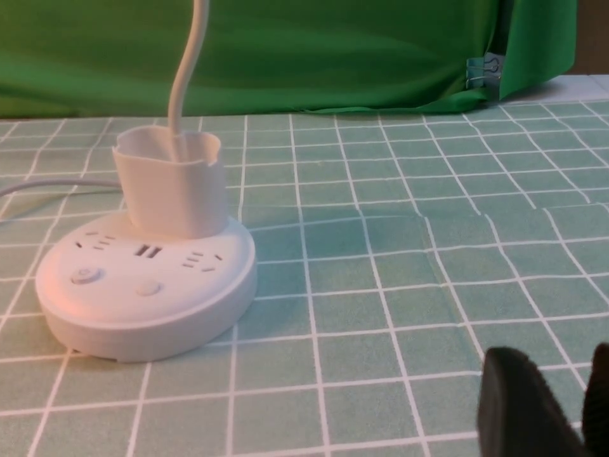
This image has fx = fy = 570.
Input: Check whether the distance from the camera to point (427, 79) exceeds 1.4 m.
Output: No.
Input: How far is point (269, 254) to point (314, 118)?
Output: Somewhere around 0.246 m.
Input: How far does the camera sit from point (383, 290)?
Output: 0.381 m, roughly.
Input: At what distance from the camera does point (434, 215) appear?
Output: Close to 0.456 m.
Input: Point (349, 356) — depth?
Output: Somewhere near 0.332 m.
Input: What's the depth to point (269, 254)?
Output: About 0.417 m from the camera.
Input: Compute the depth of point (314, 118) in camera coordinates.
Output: It's about 0.619 m away.
